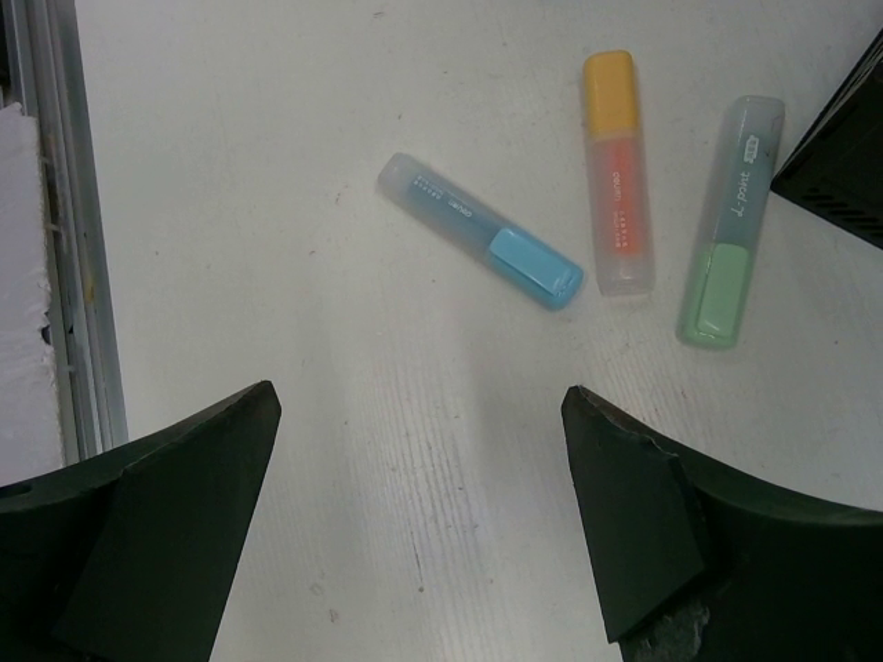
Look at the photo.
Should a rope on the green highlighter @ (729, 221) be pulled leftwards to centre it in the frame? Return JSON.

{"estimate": "yes"}

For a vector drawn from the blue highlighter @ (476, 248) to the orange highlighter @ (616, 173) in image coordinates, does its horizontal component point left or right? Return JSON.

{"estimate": "right"}

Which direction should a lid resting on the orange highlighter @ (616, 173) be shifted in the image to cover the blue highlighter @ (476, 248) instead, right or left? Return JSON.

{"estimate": "left"}

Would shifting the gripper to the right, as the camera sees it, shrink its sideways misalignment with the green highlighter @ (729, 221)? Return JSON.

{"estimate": "yes"}

